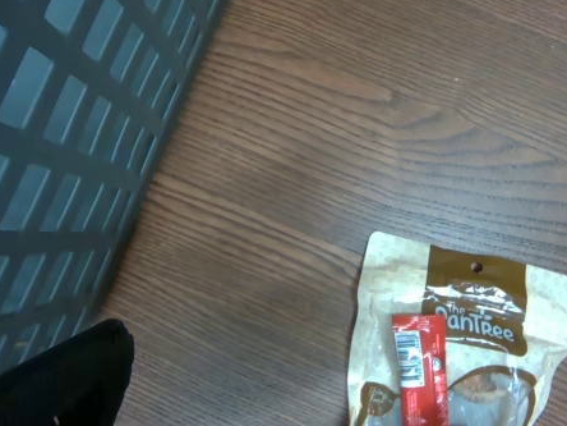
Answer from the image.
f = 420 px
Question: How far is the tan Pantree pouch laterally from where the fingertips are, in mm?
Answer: right by 113 mm

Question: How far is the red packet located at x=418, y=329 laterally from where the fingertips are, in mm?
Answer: right by 49 mm

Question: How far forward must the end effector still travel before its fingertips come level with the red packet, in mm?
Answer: 135 mm

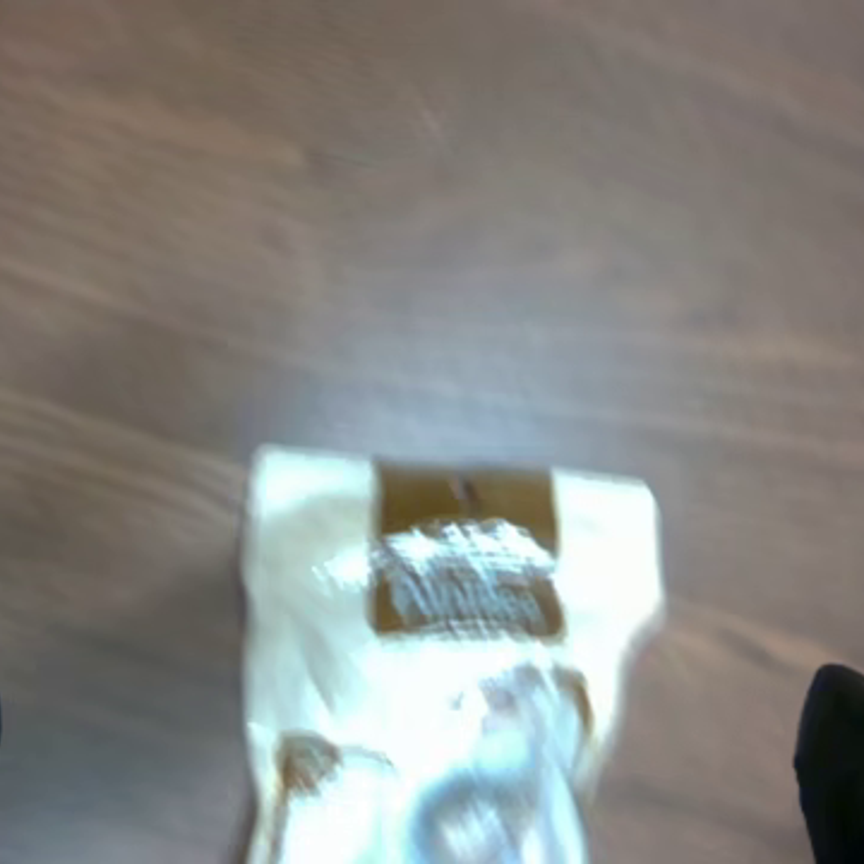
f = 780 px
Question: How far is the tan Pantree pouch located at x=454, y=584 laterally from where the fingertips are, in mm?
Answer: right by 27 mm

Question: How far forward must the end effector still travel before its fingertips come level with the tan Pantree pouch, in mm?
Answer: 166 mm

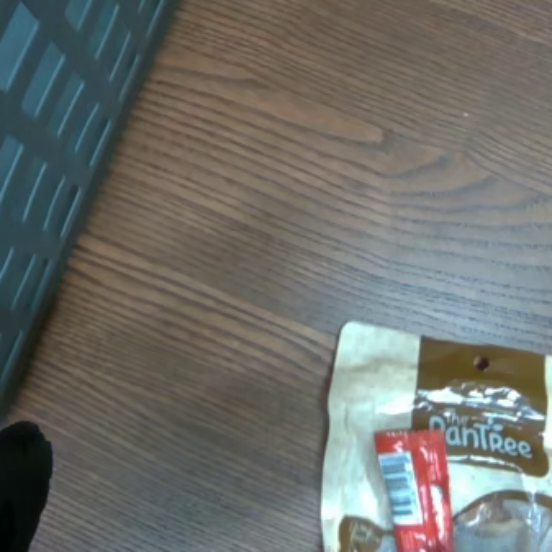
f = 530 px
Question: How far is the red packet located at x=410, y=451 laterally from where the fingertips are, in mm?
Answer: right by 47 mm

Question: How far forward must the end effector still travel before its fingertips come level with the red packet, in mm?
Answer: 136 mm

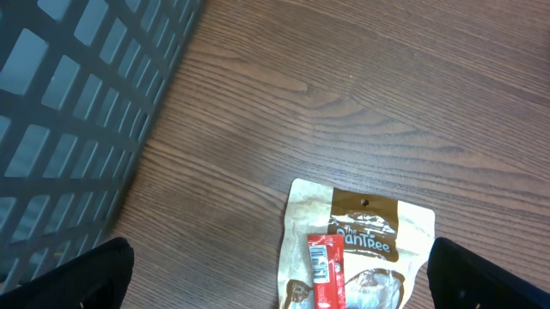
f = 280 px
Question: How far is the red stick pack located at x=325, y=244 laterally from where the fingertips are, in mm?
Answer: right by 46 mm

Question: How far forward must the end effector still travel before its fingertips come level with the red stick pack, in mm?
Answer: 127 mm

